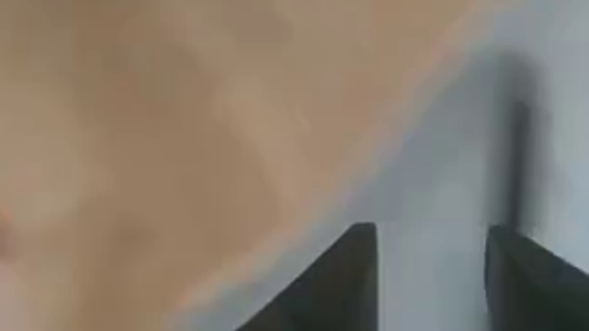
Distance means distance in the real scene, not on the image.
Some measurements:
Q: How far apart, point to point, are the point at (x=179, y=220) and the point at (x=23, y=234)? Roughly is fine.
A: They're about 6 centimeters apart.
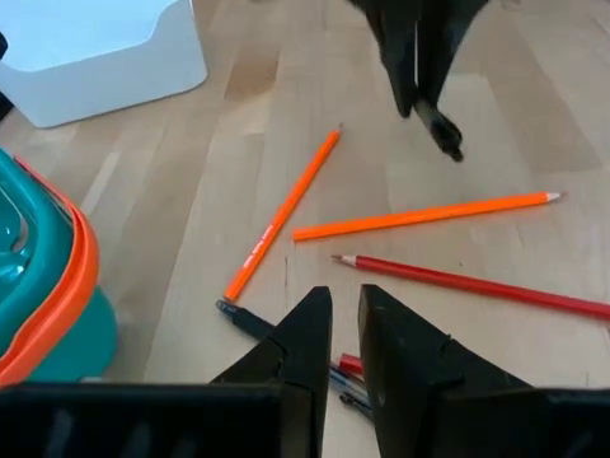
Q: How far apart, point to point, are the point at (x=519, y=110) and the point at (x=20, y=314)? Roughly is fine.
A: They're about 34 centimeters apart.
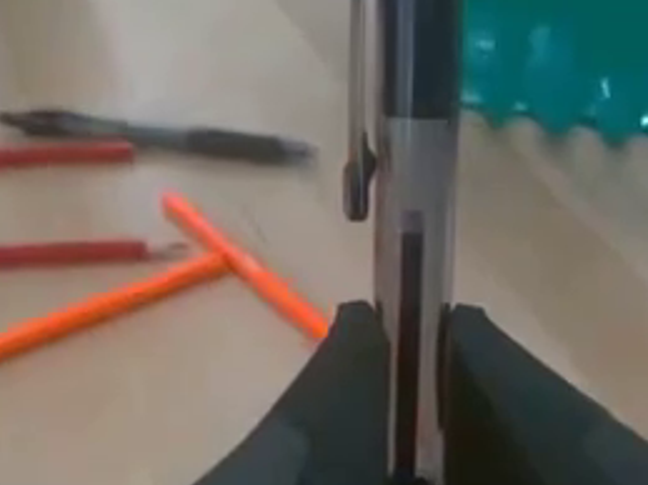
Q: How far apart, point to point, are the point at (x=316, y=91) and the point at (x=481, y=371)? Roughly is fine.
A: They're about 32 centimeters apart.
